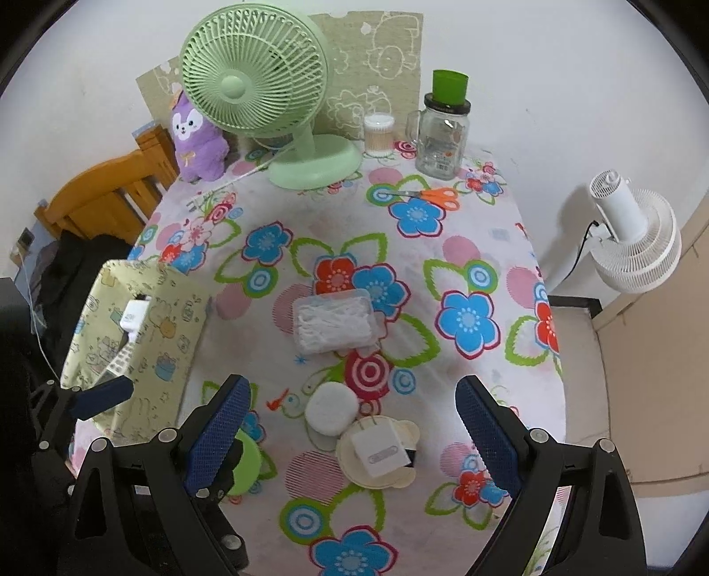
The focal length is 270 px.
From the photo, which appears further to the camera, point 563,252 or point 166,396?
point 563,252

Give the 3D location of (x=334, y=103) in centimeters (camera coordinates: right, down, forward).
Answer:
(-3.6, -39.4, 43.0)

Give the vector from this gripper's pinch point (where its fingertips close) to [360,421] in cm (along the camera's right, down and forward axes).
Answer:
(0.7, 7.7, 11.6)

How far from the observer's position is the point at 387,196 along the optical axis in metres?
0.403

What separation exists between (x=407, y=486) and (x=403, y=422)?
68 millimetres

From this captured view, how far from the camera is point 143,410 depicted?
0.201m

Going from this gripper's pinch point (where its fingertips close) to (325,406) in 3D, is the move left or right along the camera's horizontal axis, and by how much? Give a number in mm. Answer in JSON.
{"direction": "left", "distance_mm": 27}

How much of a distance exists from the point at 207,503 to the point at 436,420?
22.6cm

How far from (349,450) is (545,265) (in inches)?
36.12

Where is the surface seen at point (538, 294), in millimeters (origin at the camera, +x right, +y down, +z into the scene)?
(248, -12, 303)

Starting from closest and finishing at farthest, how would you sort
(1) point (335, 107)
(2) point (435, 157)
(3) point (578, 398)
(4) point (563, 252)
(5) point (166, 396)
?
(5) point (166, 396) → (2) point (435, 157) → (1) point (335, 107) → (4) point (563, 252) → (3) point (578, 398)

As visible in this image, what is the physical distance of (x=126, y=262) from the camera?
0.256m

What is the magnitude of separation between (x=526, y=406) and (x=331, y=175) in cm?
43.9

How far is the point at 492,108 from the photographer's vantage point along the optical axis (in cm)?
38.8

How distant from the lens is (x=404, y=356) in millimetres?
283

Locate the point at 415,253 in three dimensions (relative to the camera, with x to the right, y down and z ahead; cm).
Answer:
(8.2, -6.5, 34.5)

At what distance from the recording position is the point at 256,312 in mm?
322

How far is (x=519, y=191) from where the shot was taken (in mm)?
558

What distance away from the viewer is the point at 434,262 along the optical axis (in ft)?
1.104

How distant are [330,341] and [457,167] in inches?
13.71

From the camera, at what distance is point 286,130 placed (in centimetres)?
32.2

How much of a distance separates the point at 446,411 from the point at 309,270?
233 millimetres

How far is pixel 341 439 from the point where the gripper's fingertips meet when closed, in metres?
0.148

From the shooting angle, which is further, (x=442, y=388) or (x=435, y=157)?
(x=435, y=157)

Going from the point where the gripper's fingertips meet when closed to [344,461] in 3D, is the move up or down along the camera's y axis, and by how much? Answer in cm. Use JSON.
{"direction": "down", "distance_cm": 11.6}

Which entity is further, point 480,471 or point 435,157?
point 435,157

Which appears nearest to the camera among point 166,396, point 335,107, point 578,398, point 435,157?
point 166,396
